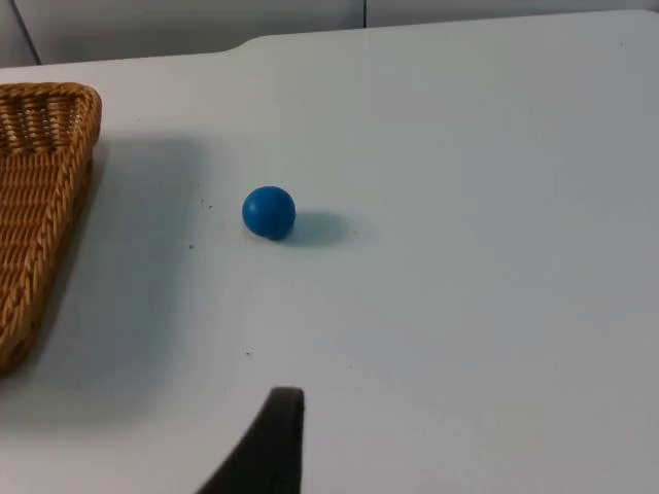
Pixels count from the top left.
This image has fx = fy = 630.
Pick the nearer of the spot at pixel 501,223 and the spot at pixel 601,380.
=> spot at pixel 601,380
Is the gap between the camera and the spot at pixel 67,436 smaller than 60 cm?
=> Yes.
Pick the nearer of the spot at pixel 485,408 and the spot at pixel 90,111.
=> spot at pixel 485,408
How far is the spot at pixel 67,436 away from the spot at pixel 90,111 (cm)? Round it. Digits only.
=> 29
